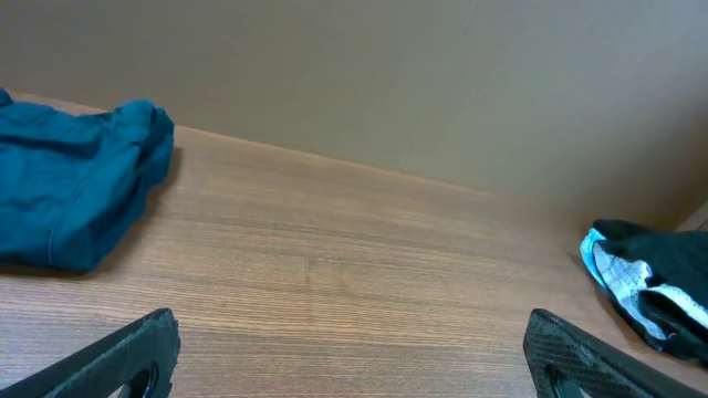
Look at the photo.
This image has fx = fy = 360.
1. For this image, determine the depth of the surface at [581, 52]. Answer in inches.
I'd say 23.3 in.
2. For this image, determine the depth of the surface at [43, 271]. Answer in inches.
I'd say 10.8 in.
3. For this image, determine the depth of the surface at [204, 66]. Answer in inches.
I'd say 20.4 in.
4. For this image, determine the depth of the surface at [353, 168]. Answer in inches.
I'd say 24.4 in.
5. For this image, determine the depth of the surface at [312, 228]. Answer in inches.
I'd say 17.2 in.
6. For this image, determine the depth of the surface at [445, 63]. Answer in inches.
I'd say 22.4 in.
